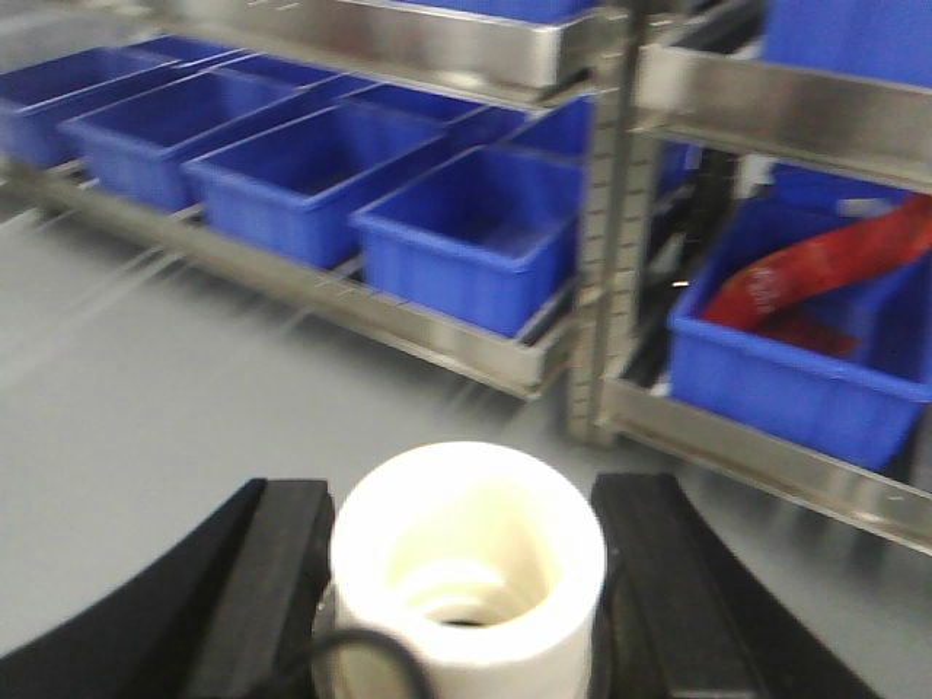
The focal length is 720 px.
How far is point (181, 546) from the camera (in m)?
0.103
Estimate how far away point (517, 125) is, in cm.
171.4
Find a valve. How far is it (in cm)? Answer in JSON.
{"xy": [436, 530], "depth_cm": 12.8}
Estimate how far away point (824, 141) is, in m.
0.786
